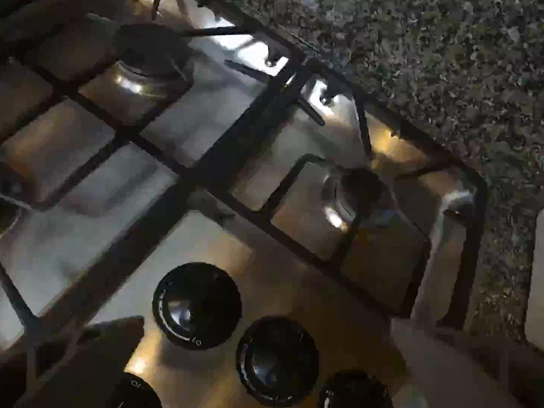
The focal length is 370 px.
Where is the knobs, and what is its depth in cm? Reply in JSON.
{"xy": [278, 361], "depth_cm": 26.9}
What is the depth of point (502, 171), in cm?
47.1
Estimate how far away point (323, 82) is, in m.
0.420
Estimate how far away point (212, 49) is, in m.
0.419
